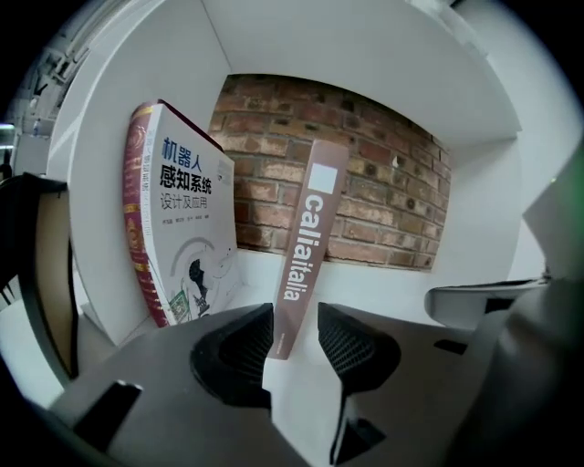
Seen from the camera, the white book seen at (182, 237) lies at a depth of 127 mm.
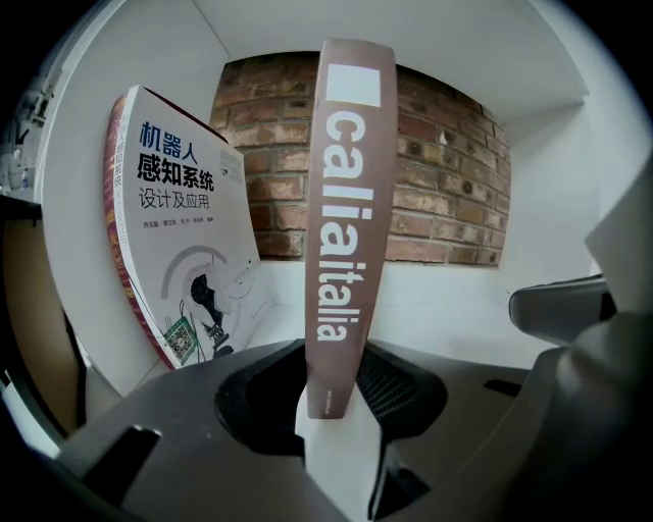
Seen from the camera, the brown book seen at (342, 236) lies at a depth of 54 mm.
